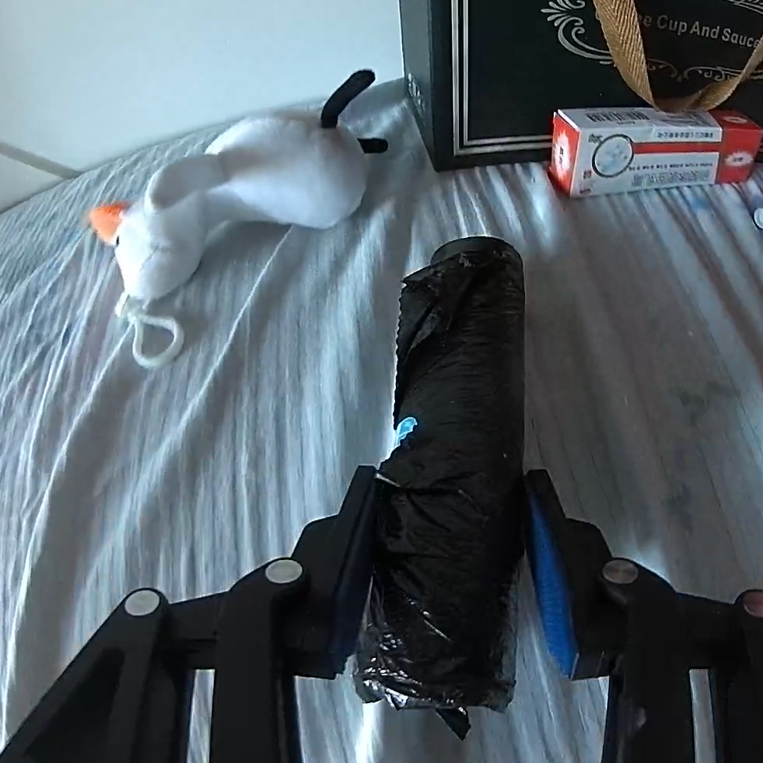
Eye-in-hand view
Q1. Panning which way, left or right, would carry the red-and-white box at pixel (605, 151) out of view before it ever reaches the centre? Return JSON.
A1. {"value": "left"}

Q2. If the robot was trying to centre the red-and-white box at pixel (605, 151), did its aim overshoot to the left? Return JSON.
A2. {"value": "yes"}

